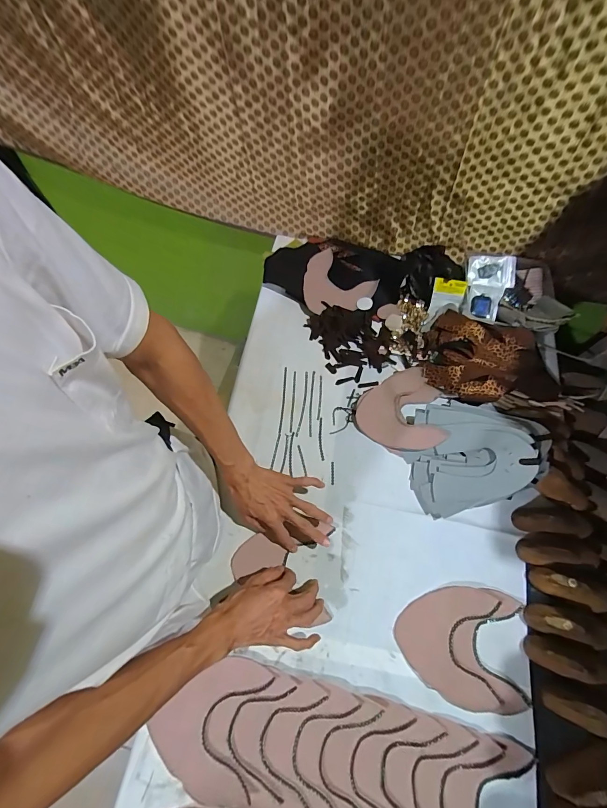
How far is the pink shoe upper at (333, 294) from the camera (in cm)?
80.6
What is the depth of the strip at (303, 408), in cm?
71.8
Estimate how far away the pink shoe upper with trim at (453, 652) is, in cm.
56.4
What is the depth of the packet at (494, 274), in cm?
79.8
